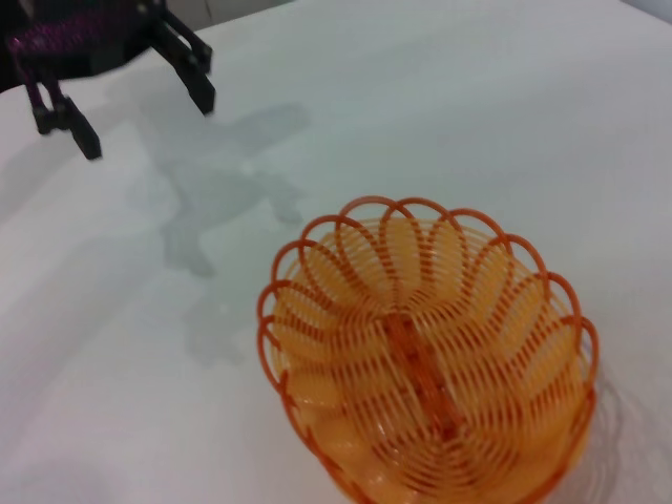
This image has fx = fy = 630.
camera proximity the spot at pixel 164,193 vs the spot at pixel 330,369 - The spot at pixel 330,369
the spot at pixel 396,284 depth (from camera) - 29 centimetres
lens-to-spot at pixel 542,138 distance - 38 centimetres
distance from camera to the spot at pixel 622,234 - 31 centimetres
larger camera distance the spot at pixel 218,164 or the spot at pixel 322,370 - The spot at pixel 218,164
